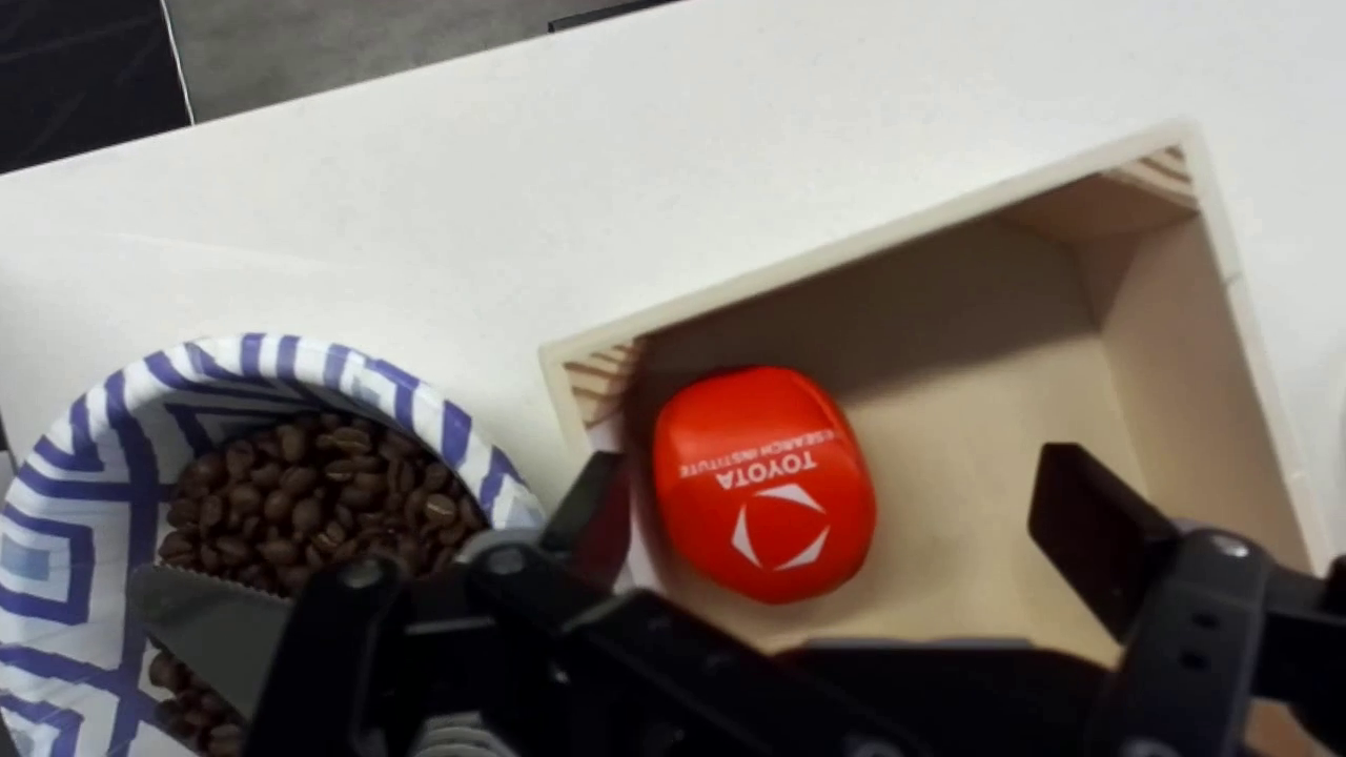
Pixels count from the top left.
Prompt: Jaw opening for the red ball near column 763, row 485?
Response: 45 mm

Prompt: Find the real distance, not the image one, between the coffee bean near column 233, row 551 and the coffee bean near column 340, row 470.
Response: 37 mm

